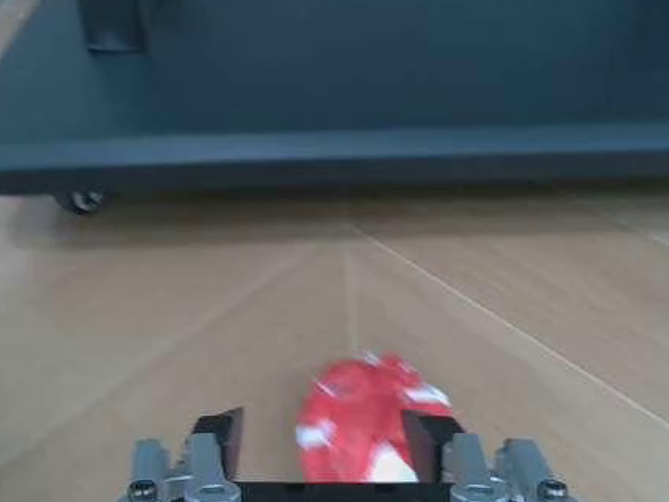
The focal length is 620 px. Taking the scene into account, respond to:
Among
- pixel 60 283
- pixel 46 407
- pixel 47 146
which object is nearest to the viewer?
pixel 46 407

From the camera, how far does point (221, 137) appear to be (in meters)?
0.371

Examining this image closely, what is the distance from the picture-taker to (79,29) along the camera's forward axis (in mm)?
470

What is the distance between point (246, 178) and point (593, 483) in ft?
0.830

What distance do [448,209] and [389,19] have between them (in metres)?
0.156

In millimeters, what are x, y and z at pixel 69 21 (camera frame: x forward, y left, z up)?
(479, 209, 181)

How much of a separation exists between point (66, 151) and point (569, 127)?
1.000ft

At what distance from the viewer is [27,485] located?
0.966ft

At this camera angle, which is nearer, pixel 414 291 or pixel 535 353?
pixel 535 353

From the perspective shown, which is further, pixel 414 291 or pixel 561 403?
pixel 414 291

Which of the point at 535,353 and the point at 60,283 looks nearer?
the point at 535,353

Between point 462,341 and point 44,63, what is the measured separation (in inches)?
13.62

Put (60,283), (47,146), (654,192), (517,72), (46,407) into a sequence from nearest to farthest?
1. (46,407)
2. (47,146)
3. (60,283)
4. (517,72)
5. (654,192)

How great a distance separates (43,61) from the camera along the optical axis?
433mm

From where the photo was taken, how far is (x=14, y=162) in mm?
358

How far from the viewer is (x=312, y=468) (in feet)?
0.919

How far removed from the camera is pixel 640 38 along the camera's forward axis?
470mm

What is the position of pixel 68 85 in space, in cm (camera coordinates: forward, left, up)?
(40.9, 18.0, 11.2)

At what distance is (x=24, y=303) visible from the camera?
384mm

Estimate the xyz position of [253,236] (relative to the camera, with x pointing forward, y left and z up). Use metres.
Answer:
(0.436, 0.058, 0.010)

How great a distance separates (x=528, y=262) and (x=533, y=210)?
0.184 ft

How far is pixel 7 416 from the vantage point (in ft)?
1.059

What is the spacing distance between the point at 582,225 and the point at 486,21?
17.3 cm
